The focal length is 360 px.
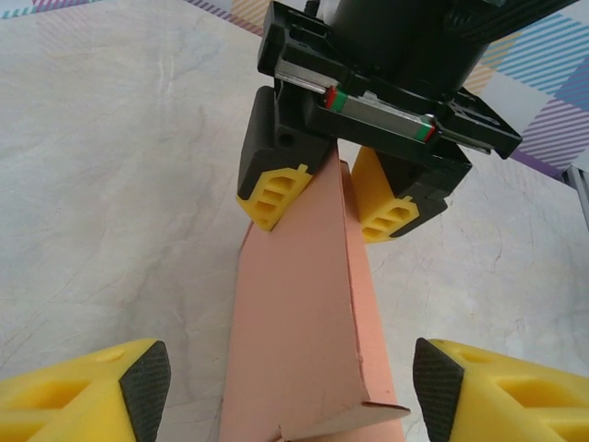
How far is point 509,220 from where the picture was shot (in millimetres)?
410

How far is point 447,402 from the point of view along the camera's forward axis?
7.7cm

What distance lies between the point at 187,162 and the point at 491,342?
0.293 meters

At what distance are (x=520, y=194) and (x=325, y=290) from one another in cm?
44.5

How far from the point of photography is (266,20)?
140 mm

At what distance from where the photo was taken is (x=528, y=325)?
0.307 m

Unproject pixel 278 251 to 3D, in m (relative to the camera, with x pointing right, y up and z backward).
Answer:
(-0.008, -0.014, -0.169)

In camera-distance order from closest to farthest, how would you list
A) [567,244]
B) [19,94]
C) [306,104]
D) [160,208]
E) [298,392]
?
1. [298,392]
2. [306,104]
3. [160,208]
4. [19,94]
5. [567,244]

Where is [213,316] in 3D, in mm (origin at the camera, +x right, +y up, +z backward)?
(-52, -62, -233)

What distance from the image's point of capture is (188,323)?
8.86 inches

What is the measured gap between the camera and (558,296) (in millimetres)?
344

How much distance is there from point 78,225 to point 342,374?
230 millimetres

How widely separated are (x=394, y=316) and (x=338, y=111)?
19.5 centimetres

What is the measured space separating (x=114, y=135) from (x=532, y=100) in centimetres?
56.5

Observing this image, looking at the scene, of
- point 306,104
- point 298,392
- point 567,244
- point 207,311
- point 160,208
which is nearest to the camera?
point 298,392

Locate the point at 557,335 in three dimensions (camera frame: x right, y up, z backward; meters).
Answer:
(0.224, -0.098, -0.308)

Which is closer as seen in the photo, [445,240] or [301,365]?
[301,365]

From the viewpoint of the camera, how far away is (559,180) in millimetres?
562

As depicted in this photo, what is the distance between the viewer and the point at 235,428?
15.8 cm

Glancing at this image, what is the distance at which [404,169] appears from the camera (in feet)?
0.510

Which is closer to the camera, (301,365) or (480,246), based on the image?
(301,365)

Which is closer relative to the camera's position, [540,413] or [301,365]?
[540,413]

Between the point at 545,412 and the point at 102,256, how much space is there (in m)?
0.247
